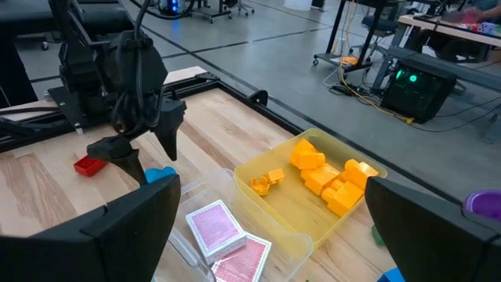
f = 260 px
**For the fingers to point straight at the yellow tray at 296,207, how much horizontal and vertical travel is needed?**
7.6 centimeters right, 23.3 centimeters down.

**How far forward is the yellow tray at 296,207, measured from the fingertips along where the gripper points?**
31.6 centimeters.

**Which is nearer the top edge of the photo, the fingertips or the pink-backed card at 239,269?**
The fingertips.

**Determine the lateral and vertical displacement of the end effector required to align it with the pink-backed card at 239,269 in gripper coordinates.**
2.7 centimeters left, 23.9 centimeters down.

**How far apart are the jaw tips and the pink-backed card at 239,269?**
29.9 centimeters.

